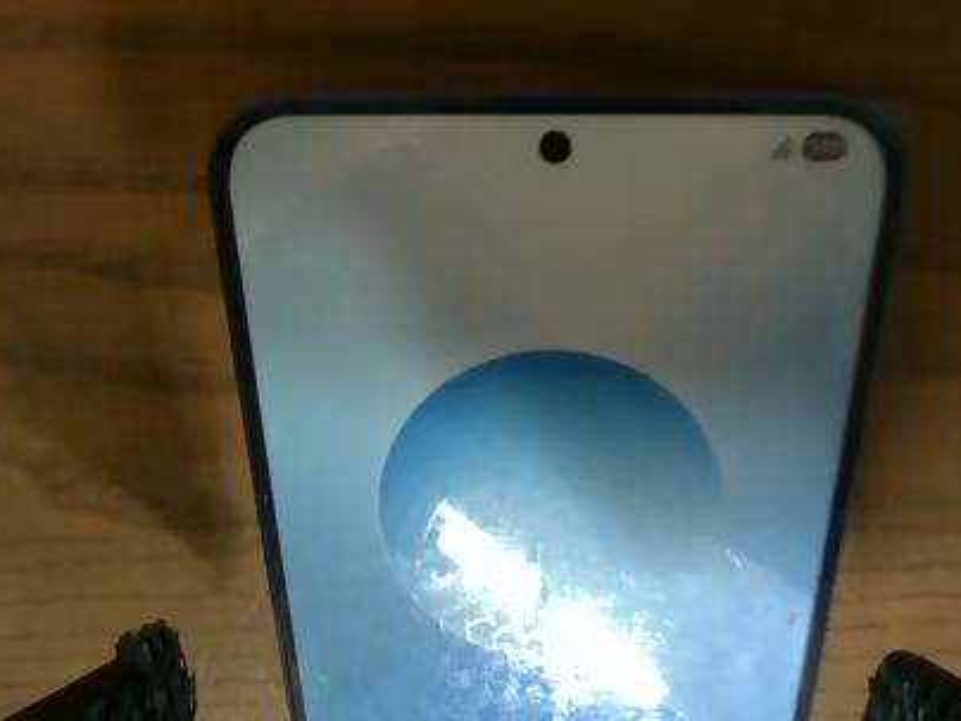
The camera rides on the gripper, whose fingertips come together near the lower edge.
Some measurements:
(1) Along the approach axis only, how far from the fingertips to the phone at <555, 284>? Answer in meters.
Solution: 0.020
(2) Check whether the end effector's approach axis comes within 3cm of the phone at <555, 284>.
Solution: no
